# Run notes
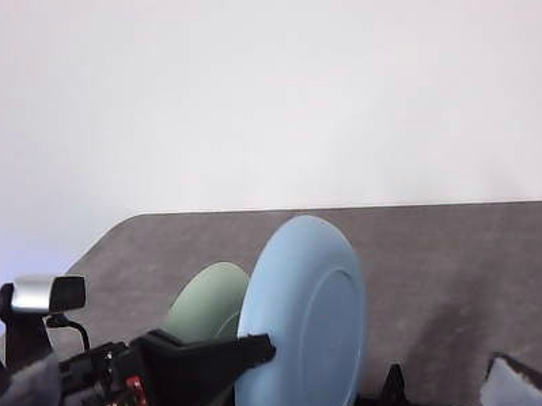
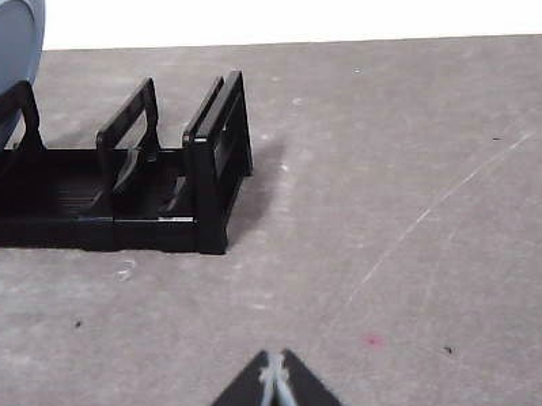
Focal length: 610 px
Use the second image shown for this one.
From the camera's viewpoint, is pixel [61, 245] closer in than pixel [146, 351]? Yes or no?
no
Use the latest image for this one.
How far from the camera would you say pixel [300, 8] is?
76 centimeters
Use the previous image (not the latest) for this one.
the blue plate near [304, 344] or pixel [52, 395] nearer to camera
pixel [52, 395]
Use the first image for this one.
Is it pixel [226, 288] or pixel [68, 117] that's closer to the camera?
pixel [226, 288]
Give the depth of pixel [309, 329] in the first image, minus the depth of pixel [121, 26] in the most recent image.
-38 centimeters
